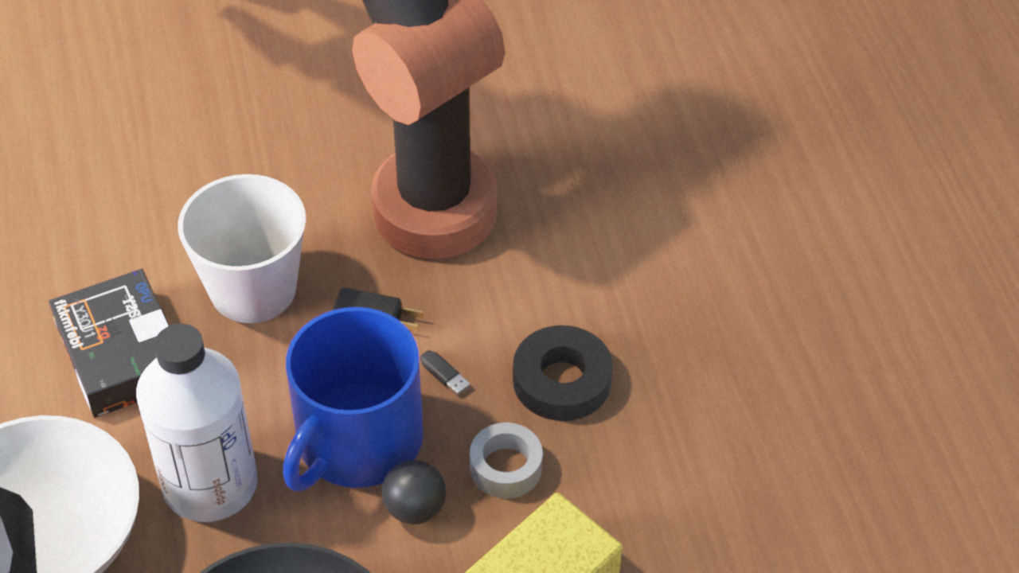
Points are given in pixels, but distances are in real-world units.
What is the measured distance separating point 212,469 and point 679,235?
41.4cm

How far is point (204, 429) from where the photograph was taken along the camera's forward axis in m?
1.122

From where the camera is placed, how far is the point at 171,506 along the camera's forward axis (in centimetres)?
120.5

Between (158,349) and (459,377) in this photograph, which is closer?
(158,349)

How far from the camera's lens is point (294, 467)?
1.159 meters

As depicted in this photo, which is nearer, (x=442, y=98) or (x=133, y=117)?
(x=442, y=98)

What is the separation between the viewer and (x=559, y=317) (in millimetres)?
1314

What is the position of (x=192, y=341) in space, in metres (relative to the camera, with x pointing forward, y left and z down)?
(1.102, 0.195, 0.034)

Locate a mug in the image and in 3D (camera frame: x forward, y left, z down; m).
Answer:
(350, 379), at (1.266, 0.112, 0.066)

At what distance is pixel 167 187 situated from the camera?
1.394 metres

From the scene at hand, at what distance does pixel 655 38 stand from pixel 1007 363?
41.3cm

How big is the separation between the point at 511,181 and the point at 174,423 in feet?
1.281

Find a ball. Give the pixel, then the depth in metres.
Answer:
(414, 492), 1.172 metres

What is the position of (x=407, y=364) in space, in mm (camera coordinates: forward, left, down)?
(1222, 69, 54)

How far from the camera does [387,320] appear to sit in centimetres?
120.5

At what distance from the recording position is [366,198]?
1387 mm

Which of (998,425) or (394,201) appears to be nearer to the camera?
(998,425)

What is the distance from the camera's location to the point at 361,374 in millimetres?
1263

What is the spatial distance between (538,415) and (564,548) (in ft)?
0.453
